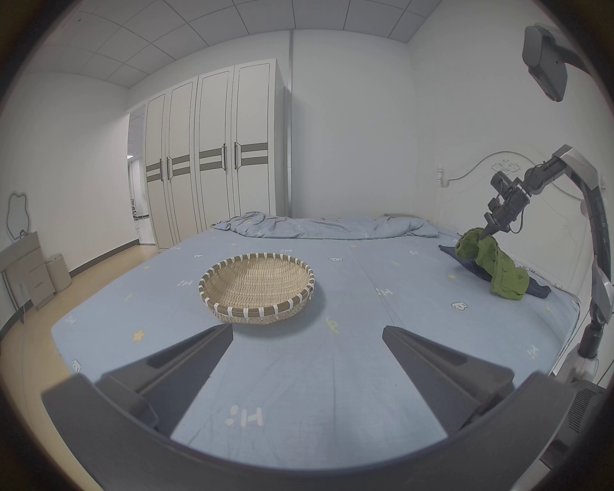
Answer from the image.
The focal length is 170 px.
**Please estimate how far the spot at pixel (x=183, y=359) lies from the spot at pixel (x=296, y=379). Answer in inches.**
Close to 9.4 in.

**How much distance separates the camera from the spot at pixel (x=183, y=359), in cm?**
4.8 cm.

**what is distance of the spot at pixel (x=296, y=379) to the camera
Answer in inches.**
That's 8.5 in.

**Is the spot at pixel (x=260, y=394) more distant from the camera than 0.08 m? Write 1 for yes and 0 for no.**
1

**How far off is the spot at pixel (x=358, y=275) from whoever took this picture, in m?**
It's about 0.532 m away.

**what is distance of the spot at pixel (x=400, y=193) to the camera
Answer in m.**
1.840 m.

